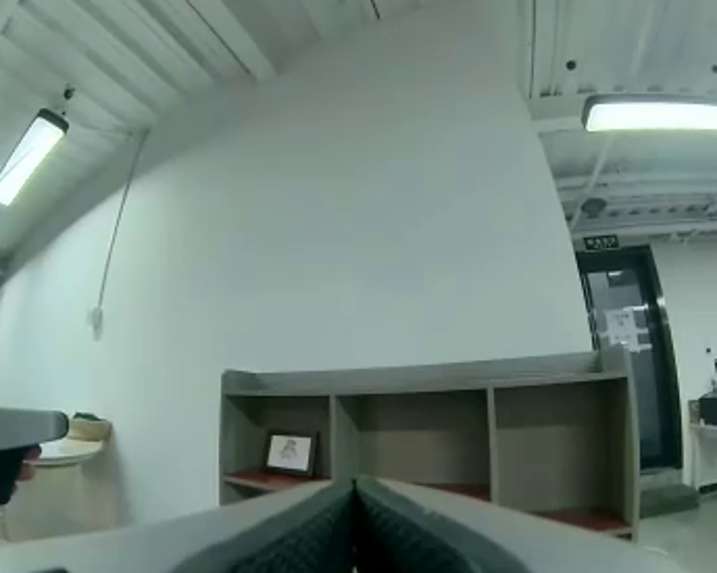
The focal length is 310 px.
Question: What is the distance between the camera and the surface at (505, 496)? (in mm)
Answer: 528

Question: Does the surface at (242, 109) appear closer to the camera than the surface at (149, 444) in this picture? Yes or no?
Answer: no

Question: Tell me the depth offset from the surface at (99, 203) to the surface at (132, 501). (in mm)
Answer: -787

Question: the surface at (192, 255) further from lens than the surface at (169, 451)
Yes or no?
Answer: yes

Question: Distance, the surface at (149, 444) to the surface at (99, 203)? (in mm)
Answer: 1619

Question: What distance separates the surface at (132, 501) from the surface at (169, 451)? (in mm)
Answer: 350

